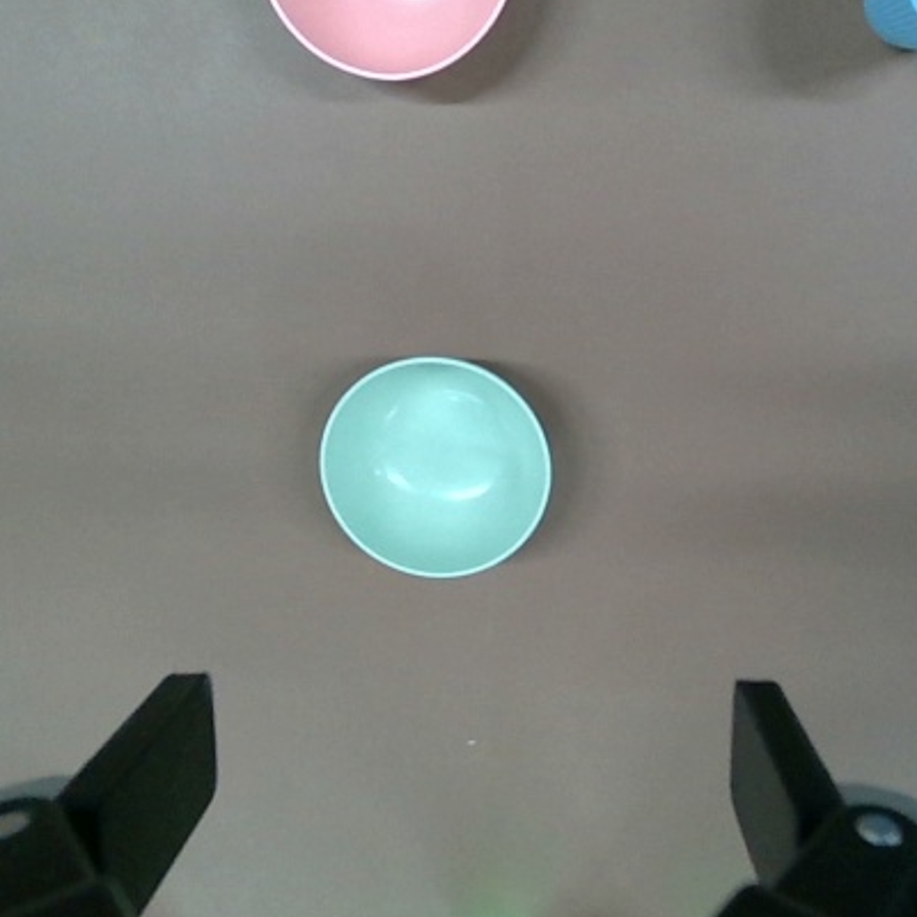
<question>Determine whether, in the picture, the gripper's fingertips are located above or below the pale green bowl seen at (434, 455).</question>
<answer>below</answer>
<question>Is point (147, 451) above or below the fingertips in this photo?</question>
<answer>above</answer>
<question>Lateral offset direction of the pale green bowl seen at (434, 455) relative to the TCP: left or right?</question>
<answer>left</answer>
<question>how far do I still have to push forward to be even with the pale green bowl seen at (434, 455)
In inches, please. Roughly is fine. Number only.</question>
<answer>16</answer>
